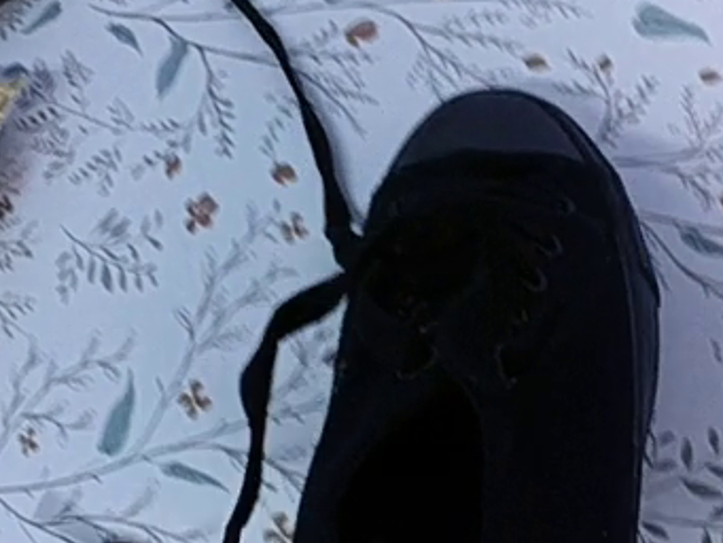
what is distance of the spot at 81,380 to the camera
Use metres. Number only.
0.287
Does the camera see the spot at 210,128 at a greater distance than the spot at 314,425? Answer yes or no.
Yes.
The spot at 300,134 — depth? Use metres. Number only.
0.297
